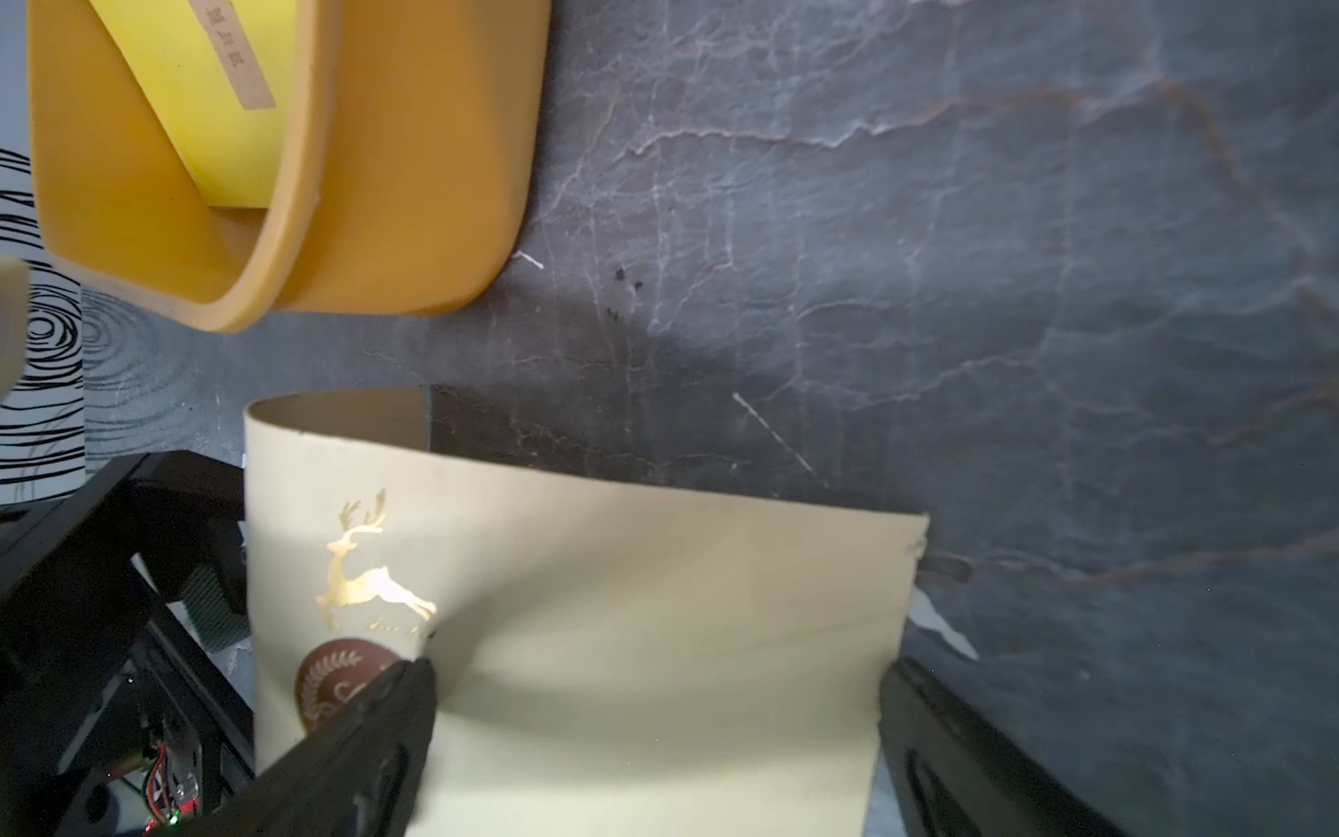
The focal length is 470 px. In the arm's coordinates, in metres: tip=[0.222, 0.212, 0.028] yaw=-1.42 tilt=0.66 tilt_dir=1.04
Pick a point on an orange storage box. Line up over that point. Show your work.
Orange storage box: at (406, 180)
Spot straight below the gripper: (659, 683)
Error right in the picture ≈ -0.061 m
Error up in the picture ≈ 0.099 m
Picture right, in the arm's axes = (cos(yaw), sin(yaw)) = (cos(-1.42), sin(-1.42)) = (0.150, -0.989)
Picture up, in the arm's axes = (-sin(yaw), cos(yaw)) = (0.989, 0.150)
Move = error right × picture right + error up × picture up = -0.061 × (0.150, -0.989) + 0.099 × (0.989, 0.150) = (0.089, 0.075) m
New position = tip + move = (0.222, 0.212) + (0.089, 0.075) = (0.311, 0.287) m
Distance to move = √(0.089² + 0.075²) = 0.116 m
Lined up before the move (within 0.02 m)? 0.116 ≥ 0.02, so no
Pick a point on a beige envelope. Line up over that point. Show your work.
Beige envelope: at (616, 615)
Spot straight below the gripper: (659, 683)
Error right in the picture ≈ -0.006 m
Error up in the picture ≈ 0.015 m
Picture right, in the arm's axes = (cos(yaw), sin(yaw)) = (cos(-1.42), sin(-1.42)) = (0.150, -0.989)
Picture up, in the arm's axes = (-sin(yaw), cos(yaw)) = (0.989, 0.150)
Move = error right × picture right + error up × picture up = -0.006 × (0.150, -0.989) + 0.015 × (0.989, 0.150) = (0.014, 0.008) m
New position = tip + move = (0.222, 0.212) + (0.014, 0.008) = (0.236, 0.220) m
Distance to move = √(0.014² + 0.008²) = 0.016 m
Lined up before the move (within 0.02 m)? 0.016 < 0.02, so yes
